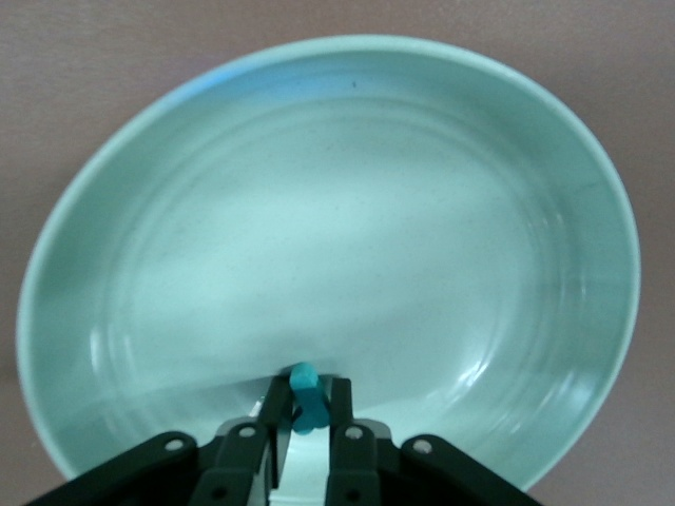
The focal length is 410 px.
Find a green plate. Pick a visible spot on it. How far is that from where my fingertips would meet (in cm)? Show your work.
Where the fingertips would meet: pixel (313, 403), depth ≈ 16.4 cm
Green plate: pixel (338, 211), depth ≈ 13.5 cm
Forward = object depth - fingertip depth = 13.5 - 16.4 = -2.9 cm
Right of the fingertips ≈ 1.0 cm
Down from the fingertips ≈ -7.4 cm
Distance = √(forward² + right² + down²) = √((-2.9)² + 1.0² + (-7.4)²) = 8.0 cm
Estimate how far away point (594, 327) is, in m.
0.152
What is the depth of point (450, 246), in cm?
14.6
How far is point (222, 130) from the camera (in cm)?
11.3
